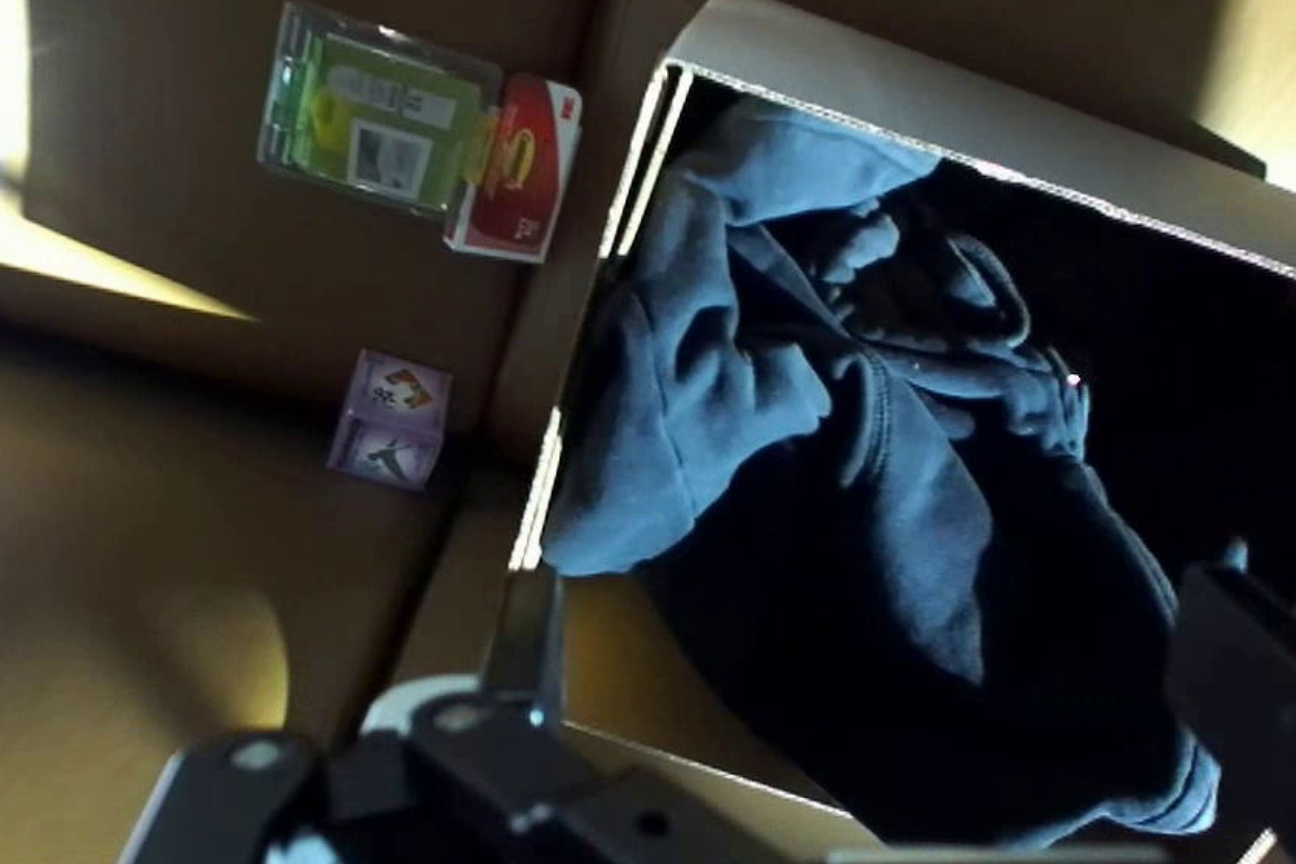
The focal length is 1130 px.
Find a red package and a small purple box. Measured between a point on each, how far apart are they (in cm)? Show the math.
Red package: pixel (527, 167), depth ≈ 69.8 cm
Small purple box: pixel (393, 421), depth ≈ 73.3 cm
Offset across the image ≈ 18.0 cm
Depth offset = 73.3 − 69.8 = 3.5 cm
Total distance = √(offset across the image² + depth offset²) = √(18.0² + 3.5²) = 18.3 cm
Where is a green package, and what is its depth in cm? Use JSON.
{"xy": [379, 123], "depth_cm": 66.4}
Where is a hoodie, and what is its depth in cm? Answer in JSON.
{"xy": [782, 405], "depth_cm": 45.9}
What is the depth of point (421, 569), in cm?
71.7
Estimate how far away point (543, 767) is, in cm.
10.7
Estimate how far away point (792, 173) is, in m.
0.505
